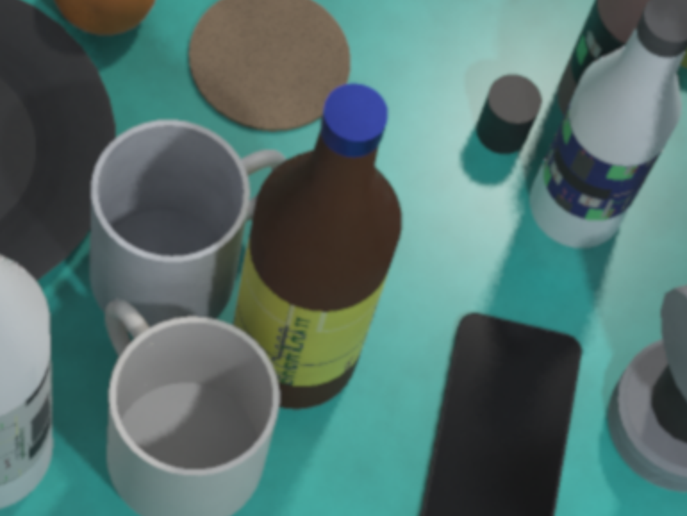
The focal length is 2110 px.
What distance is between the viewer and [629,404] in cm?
121.8

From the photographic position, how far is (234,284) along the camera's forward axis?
125.8cm

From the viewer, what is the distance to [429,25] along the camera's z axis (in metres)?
1.345

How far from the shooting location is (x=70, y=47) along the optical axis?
129.2 centimetres

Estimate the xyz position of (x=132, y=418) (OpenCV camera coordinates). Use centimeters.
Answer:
(-12.0, 9.2, 121.3)

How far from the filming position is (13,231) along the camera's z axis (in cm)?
124.6

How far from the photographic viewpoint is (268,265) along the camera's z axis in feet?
3.522

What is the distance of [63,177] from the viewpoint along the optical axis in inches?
49.65

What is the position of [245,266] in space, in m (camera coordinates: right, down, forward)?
(-0.052, 0.005, 1.126)

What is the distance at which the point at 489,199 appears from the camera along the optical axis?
51.19 inches

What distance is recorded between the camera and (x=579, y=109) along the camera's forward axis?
3.861ft

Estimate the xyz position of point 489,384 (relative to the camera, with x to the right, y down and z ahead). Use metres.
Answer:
(0.086, 0.075, 1.242)
